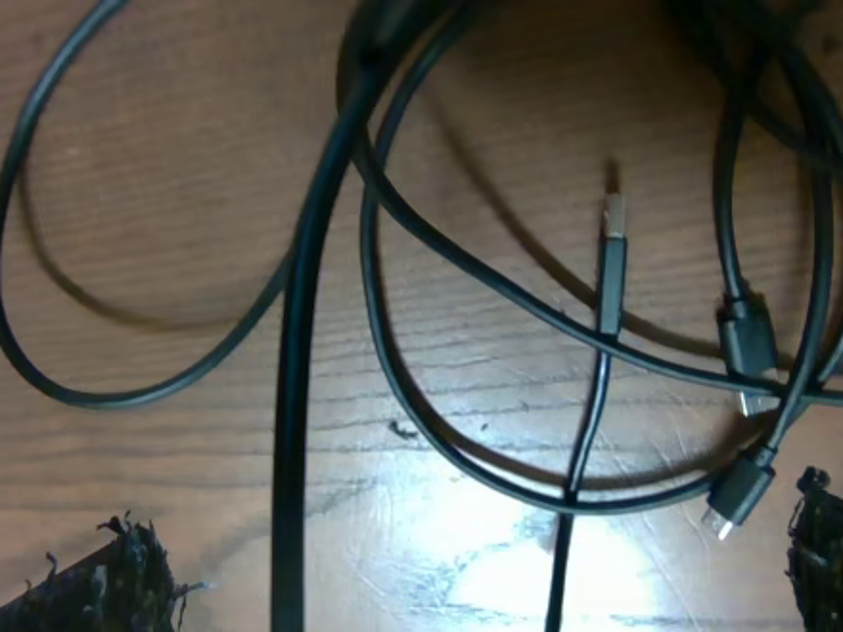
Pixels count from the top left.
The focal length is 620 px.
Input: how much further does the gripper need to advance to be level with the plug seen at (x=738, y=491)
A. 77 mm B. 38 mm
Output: A. 77 mm
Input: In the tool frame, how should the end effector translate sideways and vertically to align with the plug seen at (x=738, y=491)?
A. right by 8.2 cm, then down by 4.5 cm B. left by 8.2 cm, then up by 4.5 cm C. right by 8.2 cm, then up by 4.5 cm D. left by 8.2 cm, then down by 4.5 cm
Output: A. right by 8.2 cm, then down by 4.5 cm
